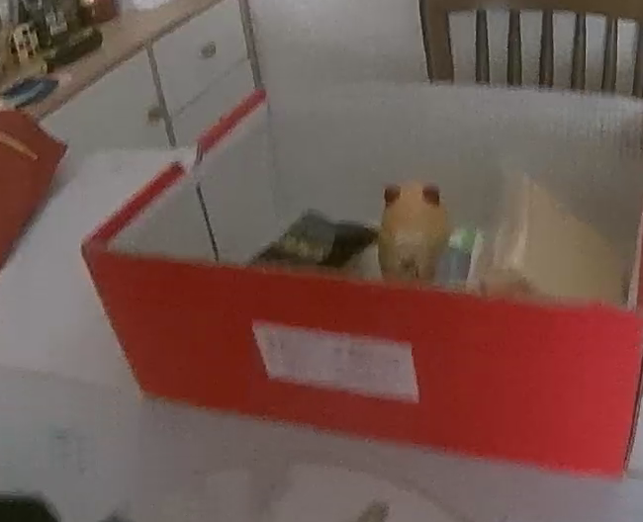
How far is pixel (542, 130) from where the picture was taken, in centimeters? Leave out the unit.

44.4

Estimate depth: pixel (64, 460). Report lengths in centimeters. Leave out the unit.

39.5

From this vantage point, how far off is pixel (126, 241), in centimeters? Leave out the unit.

39.6

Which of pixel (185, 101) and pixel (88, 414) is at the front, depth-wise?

pixel (88, 414)

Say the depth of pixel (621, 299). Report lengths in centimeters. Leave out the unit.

37.9

